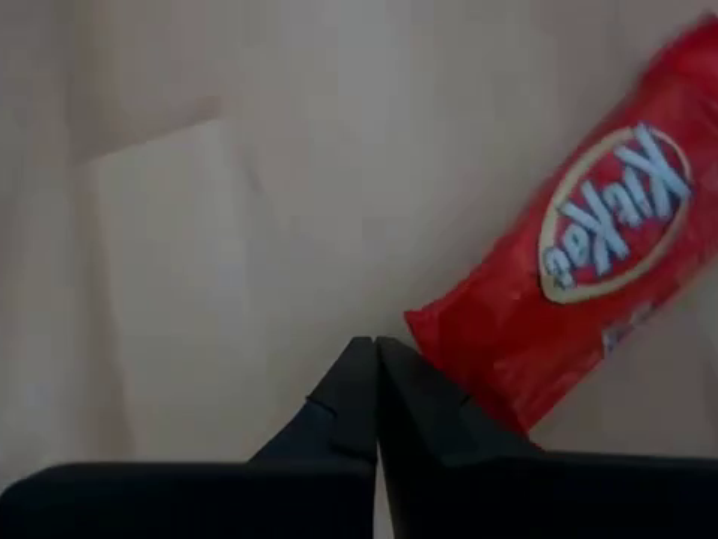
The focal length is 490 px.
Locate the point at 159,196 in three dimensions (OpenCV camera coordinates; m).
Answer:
(-0.050, -0.018, 0.119)

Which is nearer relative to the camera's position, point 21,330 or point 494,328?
point 494,328

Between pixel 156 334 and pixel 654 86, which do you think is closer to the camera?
pixel 654 86

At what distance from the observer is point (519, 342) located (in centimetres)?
9.4

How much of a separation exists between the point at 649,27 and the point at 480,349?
0.240ft

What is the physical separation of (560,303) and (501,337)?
0.01 meters

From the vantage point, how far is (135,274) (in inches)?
4.71

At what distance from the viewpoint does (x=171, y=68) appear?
12.0 centimetres

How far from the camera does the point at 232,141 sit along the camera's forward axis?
0.12 m

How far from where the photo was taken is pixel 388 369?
0.285 ft

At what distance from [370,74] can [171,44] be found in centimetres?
5.3

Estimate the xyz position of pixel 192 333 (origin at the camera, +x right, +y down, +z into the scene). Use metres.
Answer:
(-0.041, 0.016, 0.116)

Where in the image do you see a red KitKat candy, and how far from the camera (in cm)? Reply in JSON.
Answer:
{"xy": [591, 250], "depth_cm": 9.3}

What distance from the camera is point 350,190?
0.11 m

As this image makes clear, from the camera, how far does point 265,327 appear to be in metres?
0.11

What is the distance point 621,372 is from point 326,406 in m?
0.06

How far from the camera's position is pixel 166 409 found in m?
0.12

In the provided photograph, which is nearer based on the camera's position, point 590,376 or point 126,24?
point 590,376
